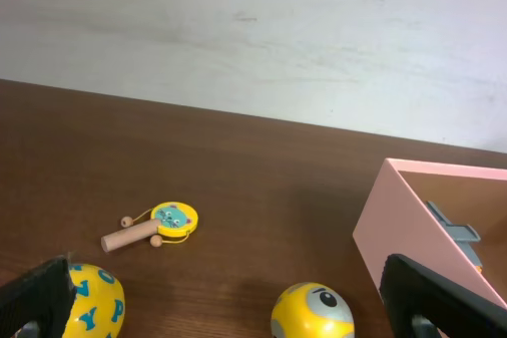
Query: Trading the positions of the wooden handle located at (127,236) and the yellow one-eyed egg located at (311,313), which of them, the yellow one-eyed egg located at (311,313) or the wooden handle located at (127,236), moves to the right?
Result: the wooden handle
Query: If the image were wrongly displayed as its mirror image, which way would one look from the wooden handle located at (127,236) to find the yellow one-eyed egg located at (311,313), left or right?
Result: left
